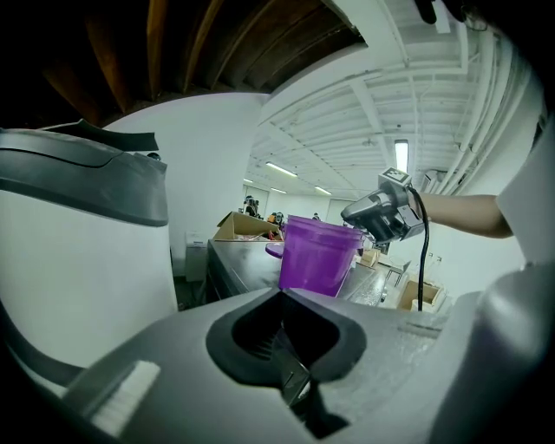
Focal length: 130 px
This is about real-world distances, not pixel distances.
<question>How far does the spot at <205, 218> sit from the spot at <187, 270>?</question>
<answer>62.1 cm</answer>
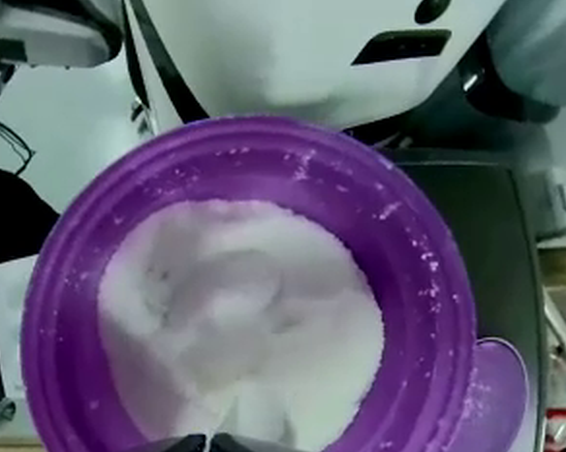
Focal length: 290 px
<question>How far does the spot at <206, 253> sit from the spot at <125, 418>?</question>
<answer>9.1 cm</answer>
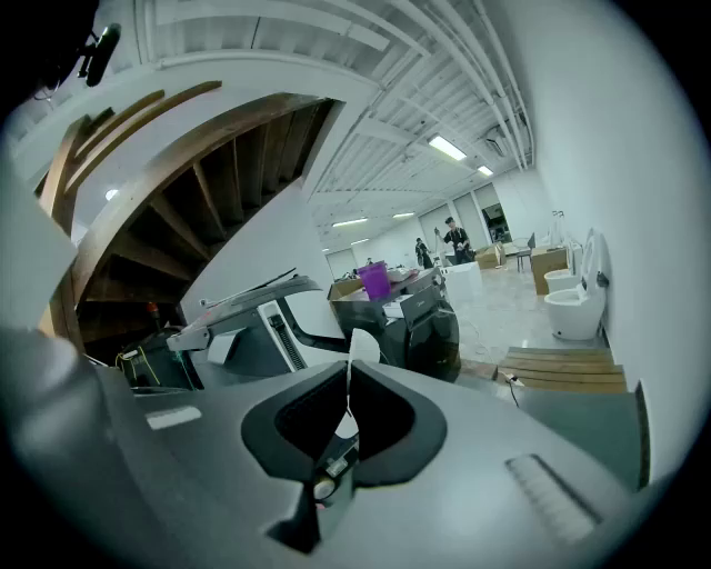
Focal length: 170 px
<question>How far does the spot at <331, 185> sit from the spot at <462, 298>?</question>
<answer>341.8 cm</answer>
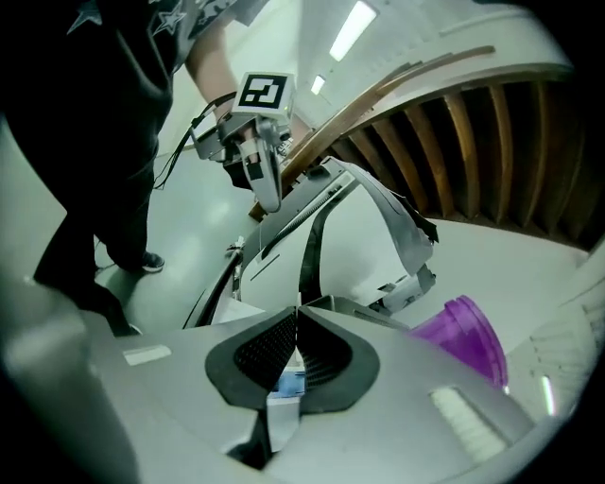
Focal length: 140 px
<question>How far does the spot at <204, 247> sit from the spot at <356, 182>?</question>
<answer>114.4 cm</answer>
